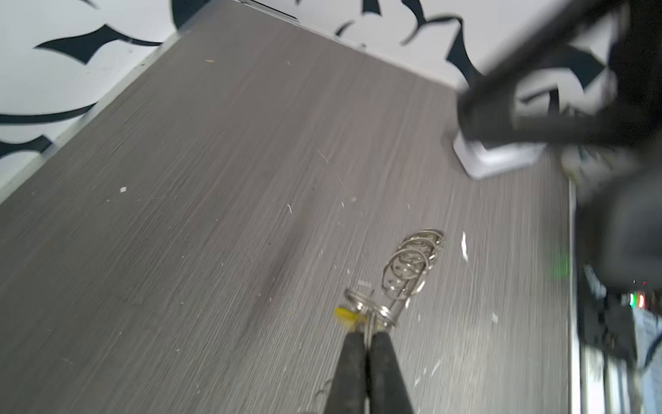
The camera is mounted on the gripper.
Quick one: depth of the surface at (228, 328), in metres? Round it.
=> 0.36 m
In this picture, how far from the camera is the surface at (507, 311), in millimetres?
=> 375 mm
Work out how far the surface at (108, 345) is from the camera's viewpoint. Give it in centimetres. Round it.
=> 35 cm
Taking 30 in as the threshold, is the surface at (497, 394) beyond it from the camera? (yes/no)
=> No
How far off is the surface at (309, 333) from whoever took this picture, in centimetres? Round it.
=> 36 cm
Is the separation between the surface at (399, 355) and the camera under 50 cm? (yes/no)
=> Yes
